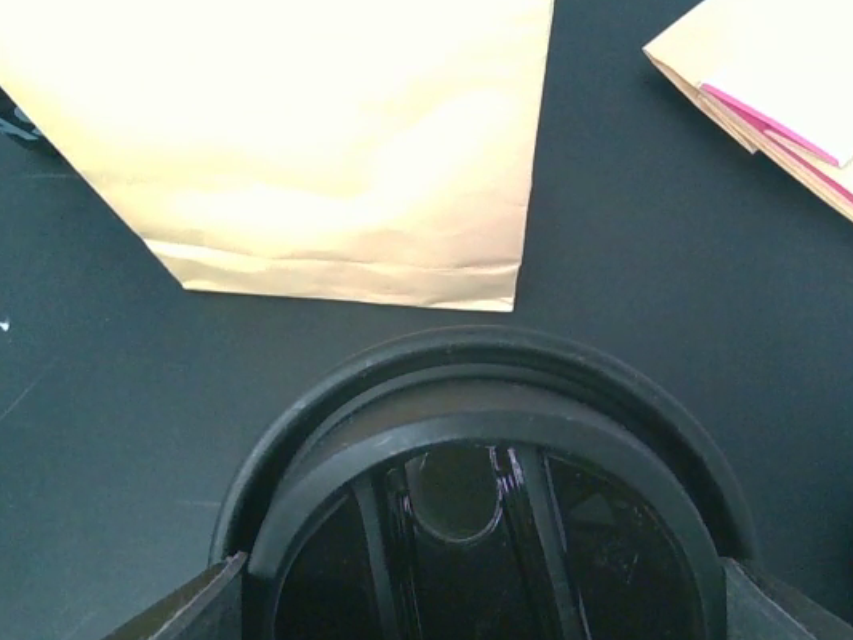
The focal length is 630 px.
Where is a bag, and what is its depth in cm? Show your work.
Position in the image: (311, 133)
Edges: (58, 150), (533, 150)
Apparent span = 533 - 58 = 475 px
Physical span ~ 20.5 cm
Distance = focal length * physical span / apparent span = 630 * 20.5 / 475 = 27.2 cm
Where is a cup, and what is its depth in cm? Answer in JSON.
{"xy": [487, 613], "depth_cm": 9.9}
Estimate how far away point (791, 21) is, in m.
0.44
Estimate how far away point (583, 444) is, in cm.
8.6
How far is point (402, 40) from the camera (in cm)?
20.9
